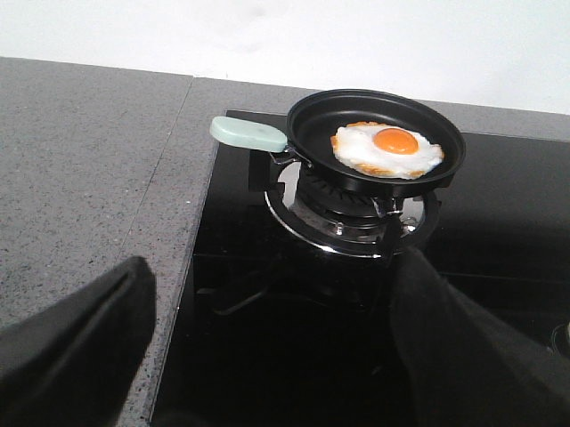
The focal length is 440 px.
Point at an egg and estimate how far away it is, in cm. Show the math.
Pixel: (378, 150)
Edges: (331, 140), (441, 162)
Size in pixels = √((441 − 331)² + (162 − 140)²) = 112 px
Real size ≈ 10.2 cm
Depth = focal length × real size ÷ size in pixels = 440 × 10.2 ÷ 112 = 40.1 cm
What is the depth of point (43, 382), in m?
0.066
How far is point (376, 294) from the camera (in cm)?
36.4
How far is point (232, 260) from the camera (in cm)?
37.9
